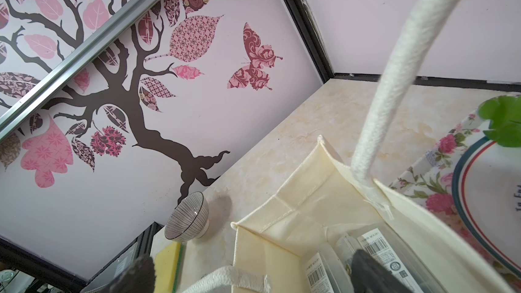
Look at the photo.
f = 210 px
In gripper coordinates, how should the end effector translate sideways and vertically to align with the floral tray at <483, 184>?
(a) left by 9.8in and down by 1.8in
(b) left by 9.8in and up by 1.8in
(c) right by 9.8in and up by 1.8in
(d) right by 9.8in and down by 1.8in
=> (d)
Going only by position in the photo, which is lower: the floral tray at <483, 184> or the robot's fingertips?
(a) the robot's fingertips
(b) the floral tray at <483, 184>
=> (a)
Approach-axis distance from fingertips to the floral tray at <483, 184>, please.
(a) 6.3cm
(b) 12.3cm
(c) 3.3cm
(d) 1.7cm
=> (b)
